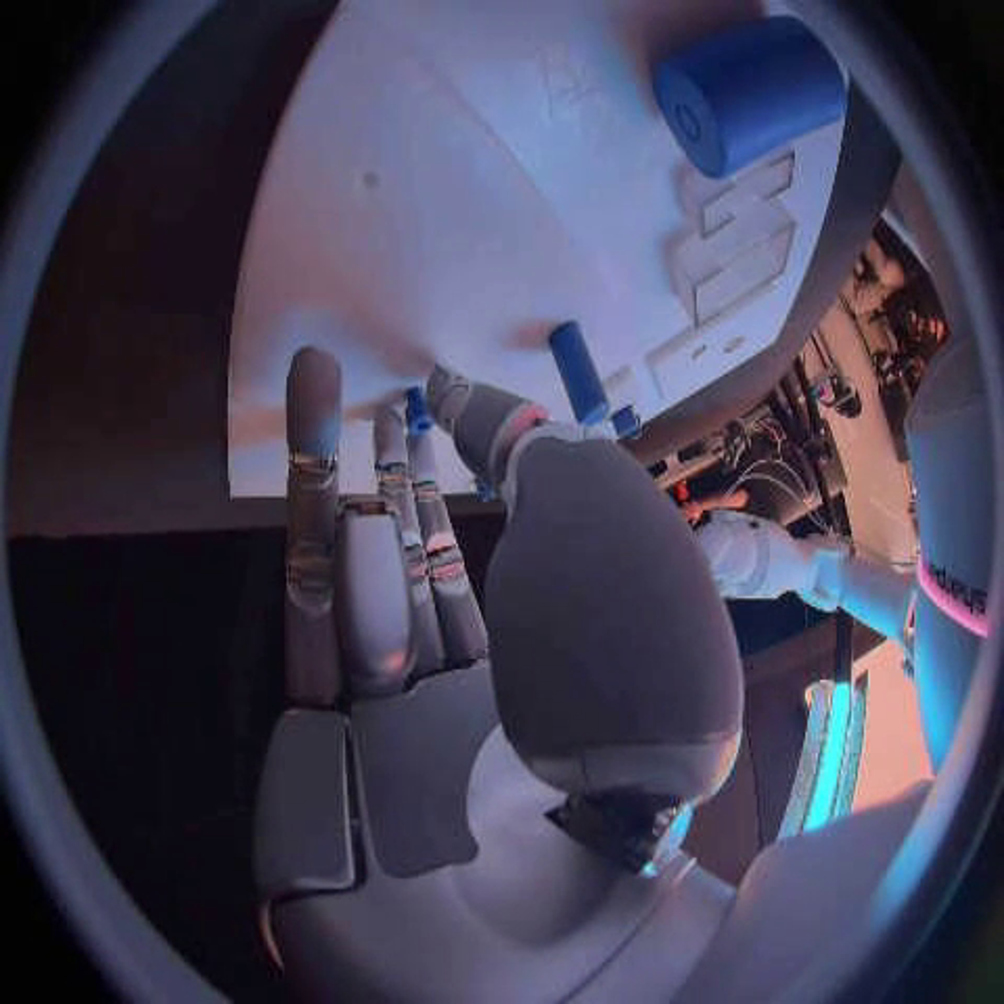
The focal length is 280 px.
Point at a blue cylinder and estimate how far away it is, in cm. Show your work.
Location: (580, 377)
Endpoints: (561, 324), (597, 423)
Span in pixels = √((597 − 561)² + (423 − 324)²) = 105 px
Real span ≈ 4.2 cm
Depth = focal length × real span / span in pixels = 280 × 4.2 / 105 = 11.2 cm
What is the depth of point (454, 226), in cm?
7.6
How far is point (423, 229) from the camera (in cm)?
7.4
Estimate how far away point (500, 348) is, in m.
0.14
